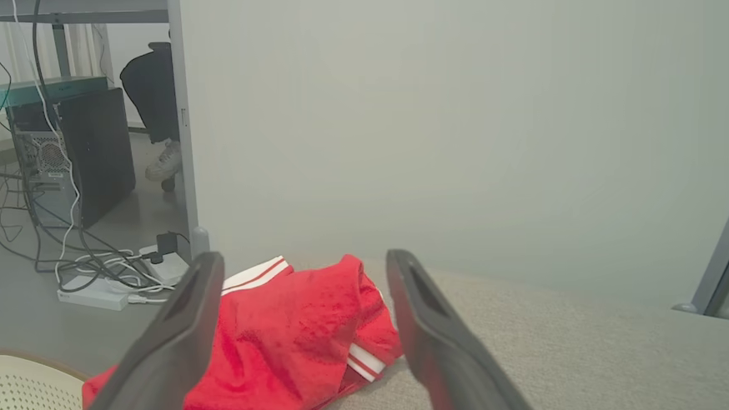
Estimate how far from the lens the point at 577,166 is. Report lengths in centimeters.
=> 73.4 cm.
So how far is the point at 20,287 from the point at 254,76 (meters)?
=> 0.978 m.
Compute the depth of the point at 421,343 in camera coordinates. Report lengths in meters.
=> 0.082 m.
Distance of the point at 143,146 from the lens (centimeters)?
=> 236.3 cm.
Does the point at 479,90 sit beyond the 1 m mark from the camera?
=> No.
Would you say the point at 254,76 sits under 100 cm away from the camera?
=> Yes.
